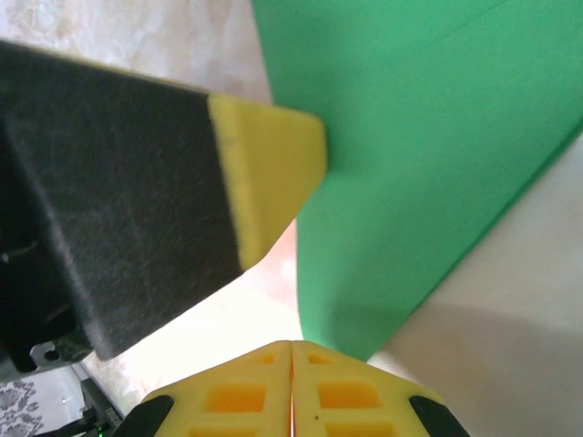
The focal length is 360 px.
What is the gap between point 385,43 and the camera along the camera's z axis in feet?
0.271

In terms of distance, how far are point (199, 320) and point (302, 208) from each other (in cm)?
9.5

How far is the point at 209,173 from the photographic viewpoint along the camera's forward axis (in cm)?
6.0

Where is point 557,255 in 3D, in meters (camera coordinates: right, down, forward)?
(0.051, 0.006, 0.067)

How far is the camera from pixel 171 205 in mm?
58

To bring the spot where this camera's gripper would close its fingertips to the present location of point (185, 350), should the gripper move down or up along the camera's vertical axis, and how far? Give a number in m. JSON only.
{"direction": "down", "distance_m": 0.034}

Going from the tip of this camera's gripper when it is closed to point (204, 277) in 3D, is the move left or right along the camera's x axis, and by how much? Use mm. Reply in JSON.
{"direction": "left", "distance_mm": 17}

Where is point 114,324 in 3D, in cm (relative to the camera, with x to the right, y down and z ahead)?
(-3.1, 1.8, 6.2)

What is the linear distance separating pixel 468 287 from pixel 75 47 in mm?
264

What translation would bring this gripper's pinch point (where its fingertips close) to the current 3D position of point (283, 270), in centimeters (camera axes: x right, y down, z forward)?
(-0.3, -1.9, 3.0)

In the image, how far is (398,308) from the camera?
0.094m

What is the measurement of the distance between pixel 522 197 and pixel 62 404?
64.4cm

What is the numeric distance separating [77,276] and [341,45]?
0.079m

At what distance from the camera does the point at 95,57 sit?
20.7 cm

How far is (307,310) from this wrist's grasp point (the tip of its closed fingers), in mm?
26

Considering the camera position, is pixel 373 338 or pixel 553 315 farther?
pixel 373 338

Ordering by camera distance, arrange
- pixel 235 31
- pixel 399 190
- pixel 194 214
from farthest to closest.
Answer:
pixel 235 31 → pixel 399 190 → pixel 194 214

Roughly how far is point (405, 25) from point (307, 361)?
3.02 inches

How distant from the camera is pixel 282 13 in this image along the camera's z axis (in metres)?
0.103

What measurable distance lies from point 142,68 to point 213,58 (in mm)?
59

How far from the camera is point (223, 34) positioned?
122 millimetres

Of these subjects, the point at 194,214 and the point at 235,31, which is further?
the point at 235,31

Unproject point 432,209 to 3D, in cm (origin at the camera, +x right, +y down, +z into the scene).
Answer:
(3.2, -0.3, 8.2)

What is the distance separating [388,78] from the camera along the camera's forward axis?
8.4cm

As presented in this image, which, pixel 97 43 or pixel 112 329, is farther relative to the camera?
pixel 97 43

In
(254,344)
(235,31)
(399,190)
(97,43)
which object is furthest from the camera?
(97,43)

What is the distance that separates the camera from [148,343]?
234 mm
